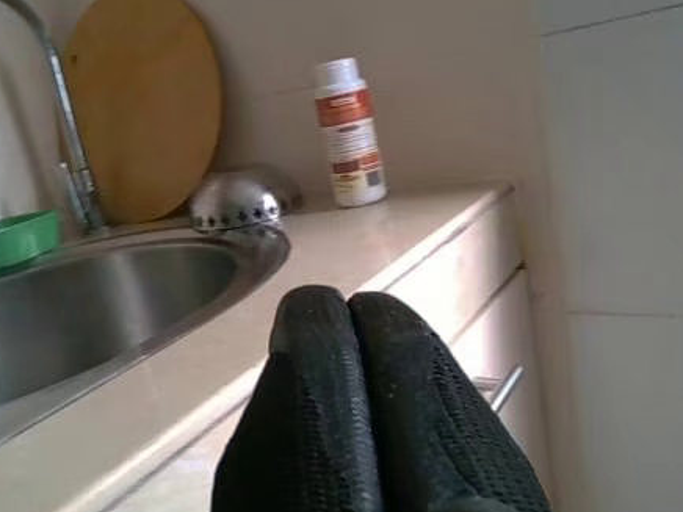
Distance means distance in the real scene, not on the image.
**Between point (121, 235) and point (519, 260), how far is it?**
435 mm

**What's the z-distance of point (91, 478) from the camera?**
223 mm

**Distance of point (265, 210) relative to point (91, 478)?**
421 mm

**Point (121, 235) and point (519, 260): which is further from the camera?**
point (121, 235)

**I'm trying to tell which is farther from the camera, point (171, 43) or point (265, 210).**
point (171, 43)

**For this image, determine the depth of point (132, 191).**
775 mm

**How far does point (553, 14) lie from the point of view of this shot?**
514 mm

